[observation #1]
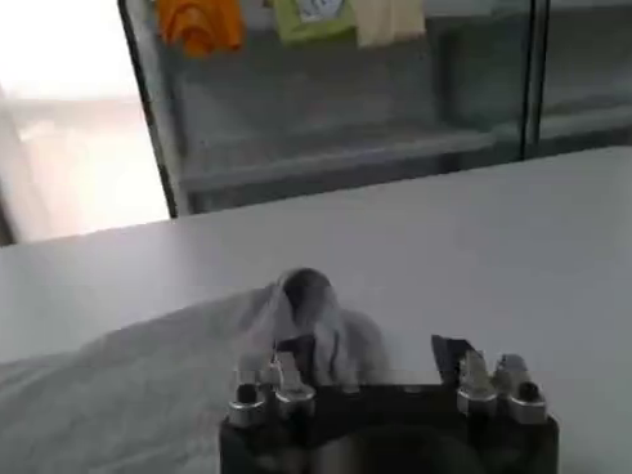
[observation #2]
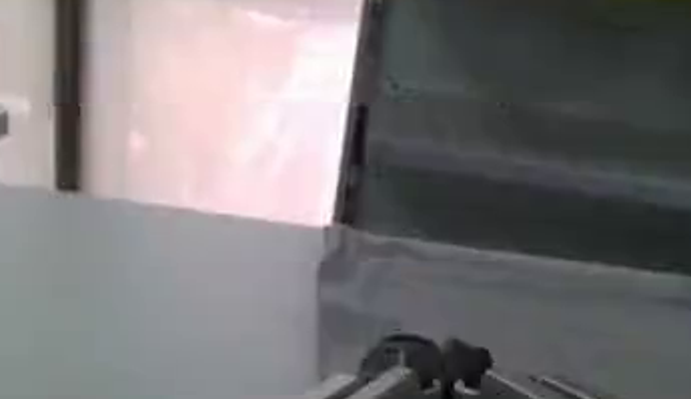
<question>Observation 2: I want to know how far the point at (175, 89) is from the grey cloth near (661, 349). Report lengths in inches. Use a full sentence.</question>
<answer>The distance separating the point at (175, 89) and the grey cloth near (661, 349) is roughly 56 inches.</answer>
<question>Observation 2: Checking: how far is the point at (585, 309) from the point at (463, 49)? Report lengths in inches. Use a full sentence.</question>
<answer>Measured point to point, the point at (585, 309) and the point at (463, 49) are 39 inches apart.</answer>
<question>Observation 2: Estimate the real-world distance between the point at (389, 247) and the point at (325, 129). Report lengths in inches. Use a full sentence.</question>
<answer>Going straight from the point at (389, 247) to the point at (325, 129) covers 45 inches.</answer>
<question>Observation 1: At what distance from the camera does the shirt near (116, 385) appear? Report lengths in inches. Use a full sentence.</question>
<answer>The distance from the camera to the shirt near (116, 385) is 11 inches.</answer>
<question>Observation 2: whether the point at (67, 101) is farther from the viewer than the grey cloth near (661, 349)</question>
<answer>yes</answer>
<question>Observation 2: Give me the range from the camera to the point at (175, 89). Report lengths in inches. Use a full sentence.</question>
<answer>Measured from the camera, the point at (175, 89) is 64 inches away.</answer>
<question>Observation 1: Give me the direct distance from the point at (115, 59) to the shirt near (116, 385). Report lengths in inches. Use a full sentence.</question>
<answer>The actual distance between the point at (115, 59) and the shirt near (116, 385) is close to 59 inches.</answer>
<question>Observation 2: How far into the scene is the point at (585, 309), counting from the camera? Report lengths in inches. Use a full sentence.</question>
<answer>Measured from the camera, the point at (585, 309) is 18 inches away.</answer>
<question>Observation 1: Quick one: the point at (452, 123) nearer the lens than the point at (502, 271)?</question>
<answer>no</answer>
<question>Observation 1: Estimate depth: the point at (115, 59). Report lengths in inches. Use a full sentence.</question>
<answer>The point at (115, 59) has a depth from the camera of 58 inches.</answer>
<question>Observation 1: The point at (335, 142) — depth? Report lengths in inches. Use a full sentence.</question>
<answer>The distance from the camera to the point at (335, 142) comes out to 51 inches.</answer>
